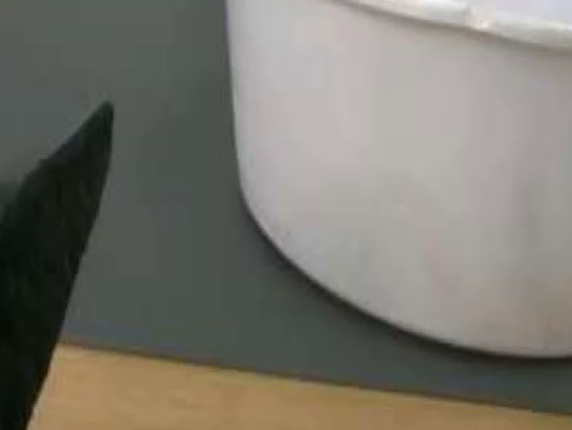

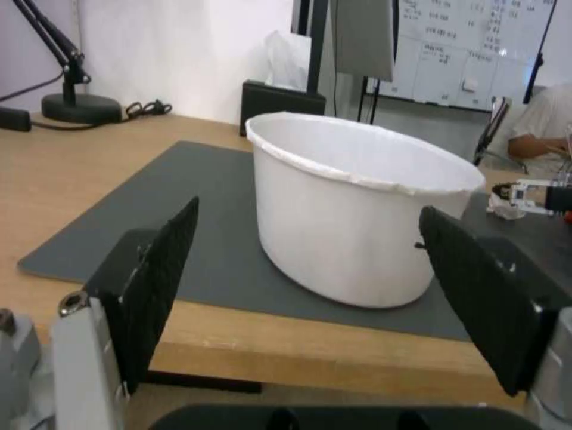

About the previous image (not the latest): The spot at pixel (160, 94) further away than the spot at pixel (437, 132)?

yes

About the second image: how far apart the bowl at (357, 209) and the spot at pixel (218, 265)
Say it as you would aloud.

fourteen centimetres

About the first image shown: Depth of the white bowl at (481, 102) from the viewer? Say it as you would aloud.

twenty centimetres

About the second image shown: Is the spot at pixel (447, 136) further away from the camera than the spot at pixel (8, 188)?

yes

